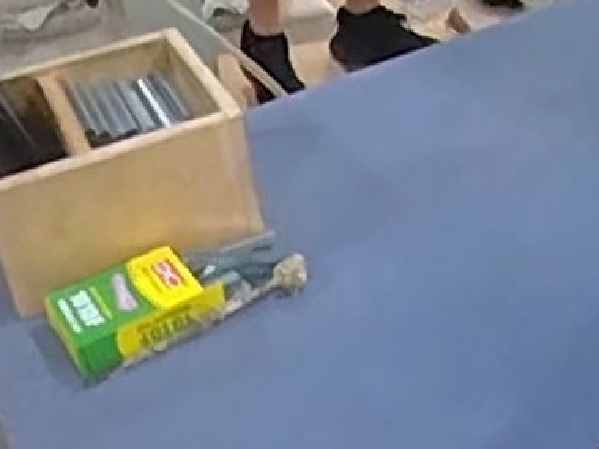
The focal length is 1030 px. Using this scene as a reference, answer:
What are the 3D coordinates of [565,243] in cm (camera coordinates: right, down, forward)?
(22.6, 1.6, 87.1)

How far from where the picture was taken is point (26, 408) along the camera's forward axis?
77.2 cm

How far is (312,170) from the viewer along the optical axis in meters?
0.96

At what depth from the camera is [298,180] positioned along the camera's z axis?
945 mm

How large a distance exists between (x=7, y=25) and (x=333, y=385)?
5.391 feet

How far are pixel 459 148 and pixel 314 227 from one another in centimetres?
19.3

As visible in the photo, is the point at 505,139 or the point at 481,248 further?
the point at 505,139

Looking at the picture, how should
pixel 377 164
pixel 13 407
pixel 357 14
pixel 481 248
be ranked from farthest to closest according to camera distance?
1. pixel 357 14
2. pixel 377 164
3. pixel 481 248
4. pixel 13 407

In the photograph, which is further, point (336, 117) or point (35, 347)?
point (336, 117)

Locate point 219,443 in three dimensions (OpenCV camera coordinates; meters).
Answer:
(-0.054, 0.148, 0.706)

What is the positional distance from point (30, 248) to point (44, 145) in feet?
0.36

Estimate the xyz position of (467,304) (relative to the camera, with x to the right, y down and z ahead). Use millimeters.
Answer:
(134, 64, 824)

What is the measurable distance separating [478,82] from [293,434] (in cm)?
49.3

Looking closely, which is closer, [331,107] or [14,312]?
[14,312]

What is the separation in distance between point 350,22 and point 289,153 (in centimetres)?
120.6

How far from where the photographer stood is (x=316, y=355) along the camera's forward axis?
30.89 inches

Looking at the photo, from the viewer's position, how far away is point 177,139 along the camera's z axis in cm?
81.4

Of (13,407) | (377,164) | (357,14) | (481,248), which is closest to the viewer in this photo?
(13,407)

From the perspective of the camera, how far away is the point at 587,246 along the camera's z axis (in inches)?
34.21

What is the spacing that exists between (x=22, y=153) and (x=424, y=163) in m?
0.37

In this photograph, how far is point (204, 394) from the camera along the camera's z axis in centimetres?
74.4

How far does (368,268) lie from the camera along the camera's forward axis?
0.86 metres

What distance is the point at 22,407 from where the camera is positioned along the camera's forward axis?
2.544ft
